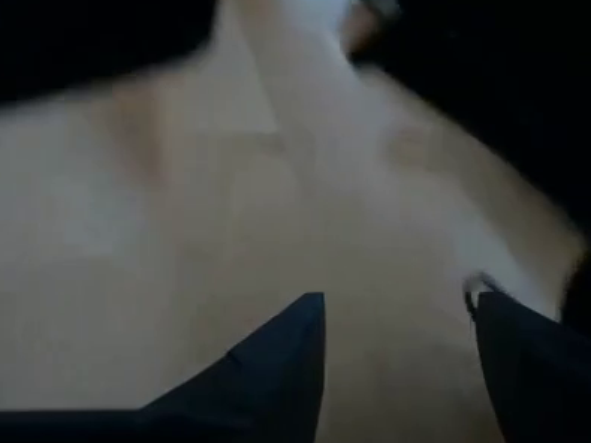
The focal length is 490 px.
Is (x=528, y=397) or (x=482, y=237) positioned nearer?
(x=528, y=397)

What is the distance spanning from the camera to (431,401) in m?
0.118

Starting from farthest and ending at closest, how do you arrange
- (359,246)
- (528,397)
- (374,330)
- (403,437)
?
(359,246), (374,330), (403,437), (528,397)

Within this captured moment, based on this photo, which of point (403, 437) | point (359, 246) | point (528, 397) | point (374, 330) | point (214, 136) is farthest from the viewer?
point (214, 136)

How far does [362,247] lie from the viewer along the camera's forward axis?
15.3 centimetres

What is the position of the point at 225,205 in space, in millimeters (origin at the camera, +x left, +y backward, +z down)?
(22, -159, -5)

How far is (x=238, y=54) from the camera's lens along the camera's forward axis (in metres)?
0.230

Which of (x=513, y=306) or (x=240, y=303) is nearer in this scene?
(x=513, y=306)

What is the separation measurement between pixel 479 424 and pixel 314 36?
207mm

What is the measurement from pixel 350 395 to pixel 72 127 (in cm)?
13.0

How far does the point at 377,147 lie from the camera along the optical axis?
193 mm

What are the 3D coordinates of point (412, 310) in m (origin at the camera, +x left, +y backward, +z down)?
(-0.034, -0.137, 0.026)

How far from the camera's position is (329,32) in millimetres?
263

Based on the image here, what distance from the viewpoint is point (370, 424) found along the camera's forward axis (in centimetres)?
11.2

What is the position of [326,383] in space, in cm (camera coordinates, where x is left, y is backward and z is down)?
(-0.8, -11.9, 4.0)

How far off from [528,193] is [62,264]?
16.2 centimetres

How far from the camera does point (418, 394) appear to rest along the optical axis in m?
0.119

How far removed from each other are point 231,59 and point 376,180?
0.095 metres

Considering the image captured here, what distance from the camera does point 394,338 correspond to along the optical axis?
0.427 feet

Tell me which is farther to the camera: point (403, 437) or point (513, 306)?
point (403, 437)

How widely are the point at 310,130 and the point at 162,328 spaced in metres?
0.101

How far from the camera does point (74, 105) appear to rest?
18.6cm

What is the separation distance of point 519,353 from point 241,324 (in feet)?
0.238
